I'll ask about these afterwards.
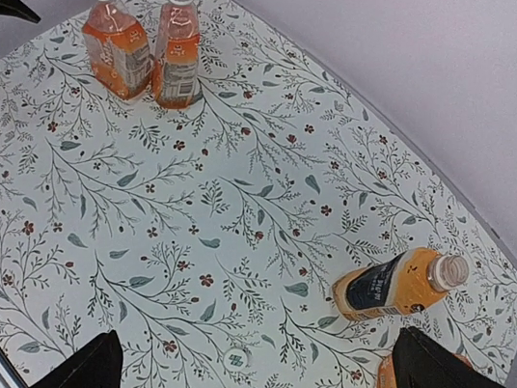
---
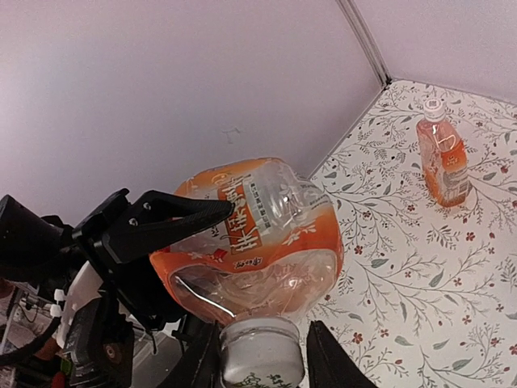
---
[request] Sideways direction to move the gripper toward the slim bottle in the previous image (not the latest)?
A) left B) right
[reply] B
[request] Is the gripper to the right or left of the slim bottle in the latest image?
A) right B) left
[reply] B
